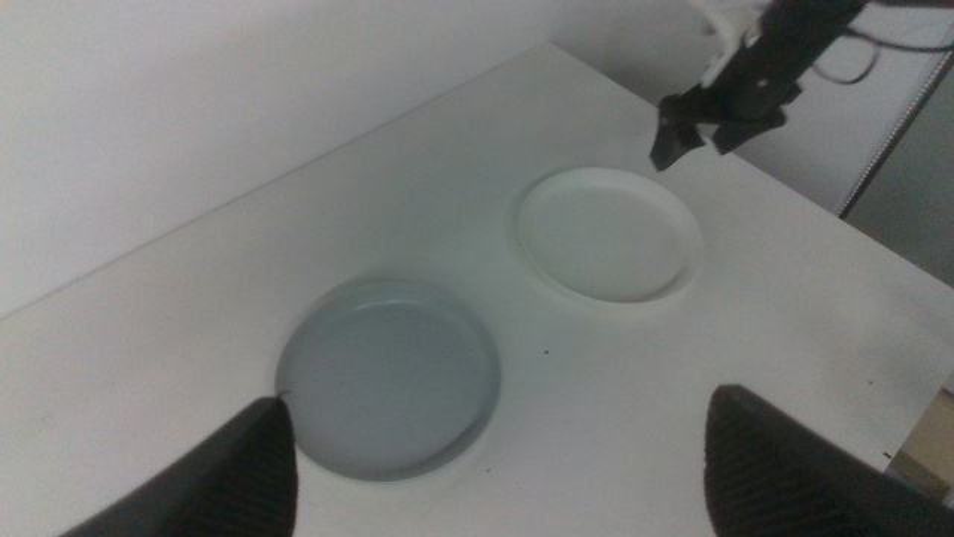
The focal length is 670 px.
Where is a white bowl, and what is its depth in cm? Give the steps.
Pixel: (610, 236)
Edge pixels: (516, 213), (700, 257)
Apparent size = sqrt((700 - 516)**2 + (257 - 213)**2) = 189 px
Physical size ~ 18.8 cm
Depth = focal length * physical size / apparent size = 670 * 18.8 / 189 = 66.6 cm
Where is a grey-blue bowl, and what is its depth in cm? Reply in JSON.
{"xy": [391, 378], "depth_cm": 59.9}
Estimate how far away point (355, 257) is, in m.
0.690
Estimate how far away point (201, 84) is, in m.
0.609
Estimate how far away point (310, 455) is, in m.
0.539
